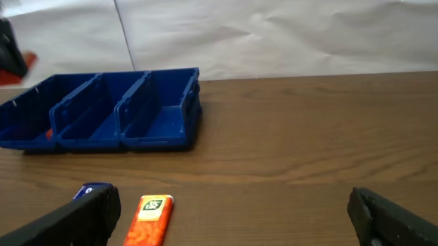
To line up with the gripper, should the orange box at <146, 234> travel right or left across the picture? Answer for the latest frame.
Right

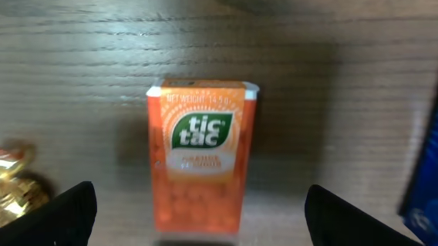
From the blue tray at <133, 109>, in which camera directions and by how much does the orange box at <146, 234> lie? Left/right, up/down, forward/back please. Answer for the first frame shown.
7.1 centimetres right / 12.8 centimetres down / 13.9 centimetres back

